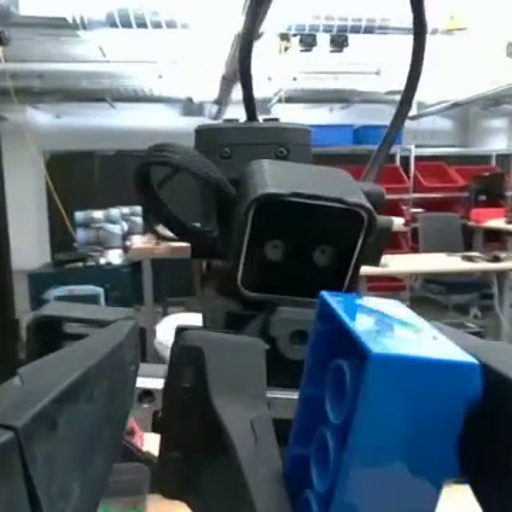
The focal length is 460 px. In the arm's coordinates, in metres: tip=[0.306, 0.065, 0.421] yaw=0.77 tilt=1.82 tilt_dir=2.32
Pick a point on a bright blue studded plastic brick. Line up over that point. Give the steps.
Bright blue studded plastic brick: pixel (393, 381)
Spot straight below the gripper: (291, 464)
Error right in the image ≈ 0.016 m
Error up in the image ≈ -0.032 m (measured parallel to the ground, though from here the point appears above the landing spot)
Image right, in the arm's axes = (cos(yaw), sin(yaw)) = (cos(0.77), sin(0.77)) = (0.718, 0.696)
Image up, in the arm's axes = (-sin(yaw), cos(yaw)) = (-0.696, 0.718)
Move = error right * image right + error up * image up = 0.016 * (0.718, 0.696) + (-0.032) * (-0.696, 0.718) = (0.034, -0.012) m
New position = tip + move = (0.306, 0.065) + (0.034, -0.012) = (0.340, 0.053) m
Distance to move = sqrt(0.034^2 + (-0.012)^2) = 0.036 m
Lined up before moving (within 0.02 m)? 0.036 >= 0.02, so no
